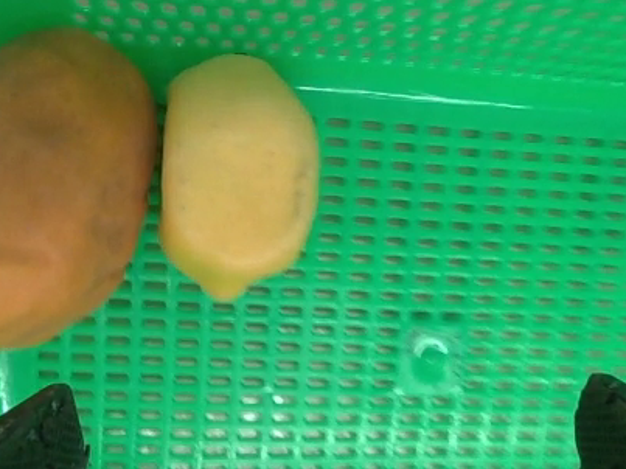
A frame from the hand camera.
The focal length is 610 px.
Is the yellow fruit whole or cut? The yellow fruit is whole.
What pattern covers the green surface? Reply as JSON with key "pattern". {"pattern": "rows of small holes"}
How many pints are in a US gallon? 8 pints
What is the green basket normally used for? It is normally used for holding and carrying things.
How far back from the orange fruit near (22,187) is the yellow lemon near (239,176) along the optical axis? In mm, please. 21 millimeters.
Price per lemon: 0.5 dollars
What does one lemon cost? One lemon costs 0.5 dollars.
